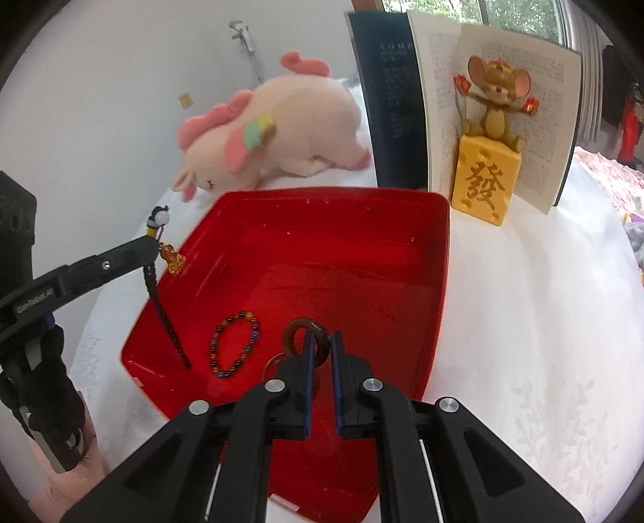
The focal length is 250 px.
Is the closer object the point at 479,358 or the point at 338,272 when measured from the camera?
the point at 479,358

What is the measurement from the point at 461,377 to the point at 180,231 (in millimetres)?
455

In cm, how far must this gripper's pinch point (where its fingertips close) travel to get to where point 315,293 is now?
10.7

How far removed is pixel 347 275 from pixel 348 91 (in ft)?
0.821

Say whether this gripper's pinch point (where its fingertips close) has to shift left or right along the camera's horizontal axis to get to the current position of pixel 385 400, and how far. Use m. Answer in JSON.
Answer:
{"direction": "right", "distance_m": 0.019}

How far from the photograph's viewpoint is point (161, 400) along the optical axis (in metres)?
0.157

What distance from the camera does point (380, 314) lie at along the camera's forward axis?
0.665ft

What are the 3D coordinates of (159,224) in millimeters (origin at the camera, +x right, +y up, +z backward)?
(-105, 32, -132)

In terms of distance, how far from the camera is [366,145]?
1.074ft

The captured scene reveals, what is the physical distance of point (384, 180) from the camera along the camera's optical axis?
0.826 ft

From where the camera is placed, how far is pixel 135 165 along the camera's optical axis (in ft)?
2.855

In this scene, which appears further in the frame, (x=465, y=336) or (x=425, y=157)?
(x=425, y=157)

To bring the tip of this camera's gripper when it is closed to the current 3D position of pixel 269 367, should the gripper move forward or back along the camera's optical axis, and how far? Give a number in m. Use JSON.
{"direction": "forward", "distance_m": 0.071}

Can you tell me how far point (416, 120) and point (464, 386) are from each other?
0.792 ft

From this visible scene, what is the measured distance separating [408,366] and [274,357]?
0.112 m

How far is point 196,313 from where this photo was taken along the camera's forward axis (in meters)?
0.261

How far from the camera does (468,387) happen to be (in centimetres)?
14.5

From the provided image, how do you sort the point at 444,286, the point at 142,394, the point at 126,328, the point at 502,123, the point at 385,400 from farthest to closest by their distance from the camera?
1. the point at 126,328
2. the point at 142,394
3. the point at 502,123
4. the point at 444,286
5. the point at 385,400

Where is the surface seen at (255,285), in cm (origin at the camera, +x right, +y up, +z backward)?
(-7.1, -1.2, -26.0)

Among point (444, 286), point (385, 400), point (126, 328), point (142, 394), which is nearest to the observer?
point (385, 400)

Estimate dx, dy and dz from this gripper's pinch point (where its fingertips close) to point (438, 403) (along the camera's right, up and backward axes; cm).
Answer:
(3.6, -0.5, 6.4)

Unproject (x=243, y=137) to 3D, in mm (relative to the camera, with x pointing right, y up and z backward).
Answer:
(-96, 169, -261)

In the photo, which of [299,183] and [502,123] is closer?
[502,123]

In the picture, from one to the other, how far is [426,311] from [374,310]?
4.4cm

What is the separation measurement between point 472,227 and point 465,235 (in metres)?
0.016

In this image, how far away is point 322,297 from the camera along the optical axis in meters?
0.229

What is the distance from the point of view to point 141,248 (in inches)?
4.98
